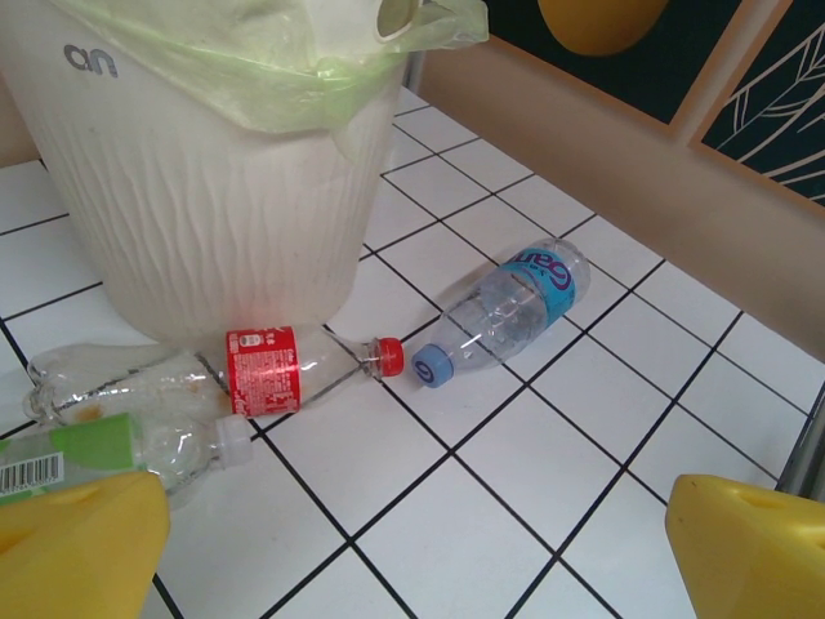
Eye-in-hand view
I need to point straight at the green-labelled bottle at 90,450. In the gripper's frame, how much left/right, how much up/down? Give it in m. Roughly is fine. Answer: 0.18 m left and 0.12 m down
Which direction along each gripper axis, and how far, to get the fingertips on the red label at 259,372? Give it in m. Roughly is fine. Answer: 0.10 m left, 0.11 m down and 0.21 m forward
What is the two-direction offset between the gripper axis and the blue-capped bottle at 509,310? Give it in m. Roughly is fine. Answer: 0.08 m right and 0.11 m down
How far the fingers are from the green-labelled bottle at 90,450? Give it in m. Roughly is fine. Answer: 0.26 m
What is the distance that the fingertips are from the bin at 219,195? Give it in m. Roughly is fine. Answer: 0.24 m
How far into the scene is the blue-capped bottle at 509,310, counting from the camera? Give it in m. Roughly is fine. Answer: 0.42 m
